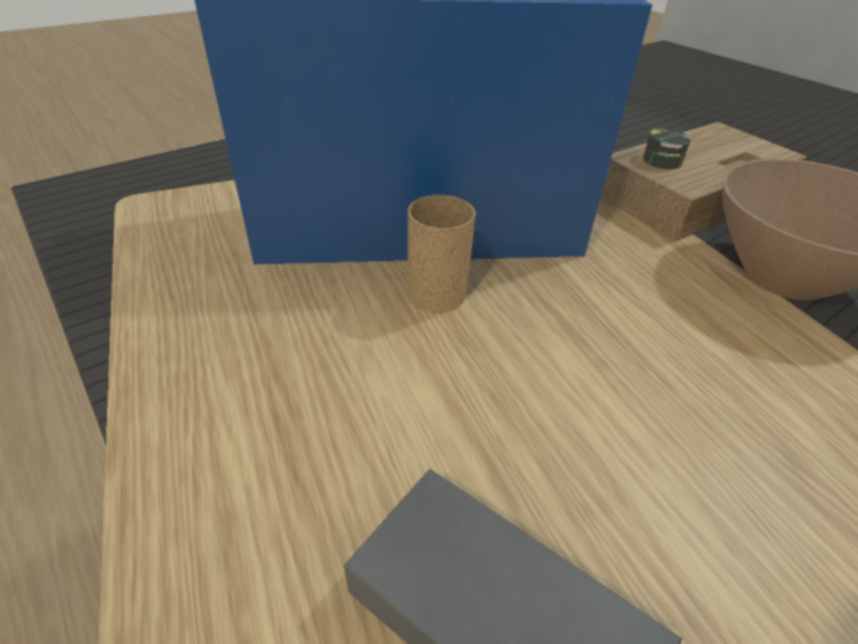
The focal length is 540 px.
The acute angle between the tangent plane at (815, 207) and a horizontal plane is 58 degrees.
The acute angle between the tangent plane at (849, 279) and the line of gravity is 31 degrees.
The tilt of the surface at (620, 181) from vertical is 0 degrees.
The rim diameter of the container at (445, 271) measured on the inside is 3.4 cm.
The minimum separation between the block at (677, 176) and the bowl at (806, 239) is 1.5 cm.
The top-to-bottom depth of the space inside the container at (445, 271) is 5.3 cm.
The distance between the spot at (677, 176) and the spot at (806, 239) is 9.3 cm.
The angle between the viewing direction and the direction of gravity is 49 degrees.
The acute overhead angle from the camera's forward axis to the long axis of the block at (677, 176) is 56 degrees.
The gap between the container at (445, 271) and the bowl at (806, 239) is 15.4 cm.
